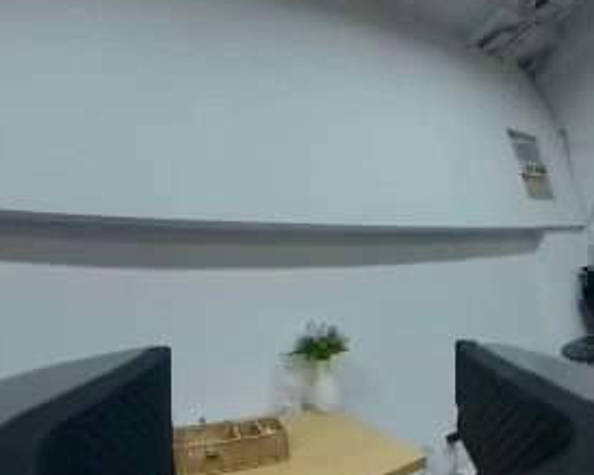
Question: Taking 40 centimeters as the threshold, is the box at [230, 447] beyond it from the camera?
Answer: yes

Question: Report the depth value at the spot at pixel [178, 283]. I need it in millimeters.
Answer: 1231 millimeters

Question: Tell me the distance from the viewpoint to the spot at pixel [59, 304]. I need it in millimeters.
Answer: 1055 millimeters

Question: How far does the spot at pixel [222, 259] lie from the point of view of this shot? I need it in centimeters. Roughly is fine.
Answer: 131 centimeters

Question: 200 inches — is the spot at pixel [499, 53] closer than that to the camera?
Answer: yes

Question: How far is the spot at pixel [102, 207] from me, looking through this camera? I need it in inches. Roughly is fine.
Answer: 41 inches

